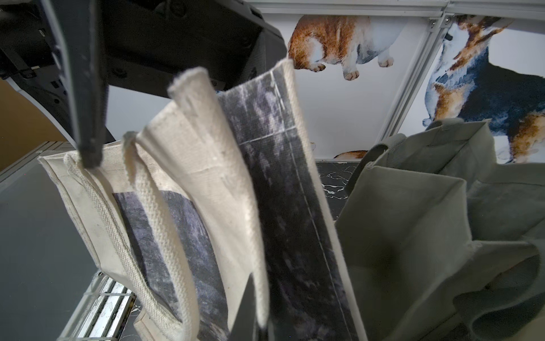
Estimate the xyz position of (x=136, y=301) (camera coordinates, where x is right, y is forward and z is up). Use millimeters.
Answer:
(-243, 363, -229)

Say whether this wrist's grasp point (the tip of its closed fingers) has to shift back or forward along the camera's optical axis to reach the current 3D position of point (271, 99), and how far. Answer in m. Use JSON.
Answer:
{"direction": "back", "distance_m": 0.033}

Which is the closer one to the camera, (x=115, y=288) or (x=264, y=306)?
(x=264, y=306)

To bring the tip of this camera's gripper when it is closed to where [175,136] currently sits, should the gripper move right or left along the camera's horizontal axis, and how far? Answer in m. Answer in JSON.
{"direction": "left", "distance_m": 0.037}

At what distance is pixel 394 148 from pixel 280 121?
0.234 meters

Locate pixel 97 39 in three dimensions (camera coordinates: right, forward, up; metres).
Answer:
(-0.055, 0.062, 0.041)

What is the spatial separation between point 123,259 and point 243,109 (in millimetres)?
207

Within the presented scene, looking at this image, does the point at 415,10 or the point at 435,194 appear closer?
the point at 435,194

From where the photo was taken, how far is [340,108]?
0.630 meters

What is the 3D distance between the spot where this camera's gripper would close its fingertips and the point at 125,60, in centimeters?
12.9

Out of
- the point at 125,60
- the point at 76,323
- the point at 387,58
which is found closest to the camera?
the point at 125,60

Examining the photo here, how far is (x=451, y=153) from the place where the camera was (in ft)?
1.000

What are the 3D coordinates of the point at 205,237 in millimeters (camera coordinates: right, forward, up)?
(-36, 116, -37)

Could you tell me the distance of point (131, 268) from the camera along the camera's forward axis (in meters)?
0.188

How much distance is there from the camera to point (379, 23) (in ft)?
1.612

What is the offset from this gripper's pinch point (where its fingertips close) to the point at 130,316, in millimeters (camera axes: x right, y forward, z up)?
(-245, 252, -193)

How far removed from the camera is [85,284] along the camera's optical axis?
38.4cm

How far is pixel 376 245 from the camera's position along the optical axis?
10.81 inches

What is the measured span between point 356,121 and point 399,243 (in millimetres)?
495

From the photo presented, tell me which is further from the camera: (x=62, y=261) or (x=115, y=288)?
(x=62, y=261)

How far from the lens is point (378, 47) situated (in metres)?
0.523

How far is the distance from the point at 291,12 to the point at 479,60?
1.395 ft

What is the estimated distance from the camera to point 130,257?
0.187 m

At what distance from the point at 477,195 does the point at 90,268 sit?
2.266 ft

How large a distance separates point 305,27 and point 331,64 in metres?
0.118

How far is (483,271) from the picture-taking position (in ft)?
0.540

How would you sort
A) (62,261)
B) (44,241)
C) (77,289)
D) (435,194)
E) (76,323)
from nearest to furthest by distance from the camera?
(435,194) → (76,323) → (77,289) → (62,261) → (44,241)
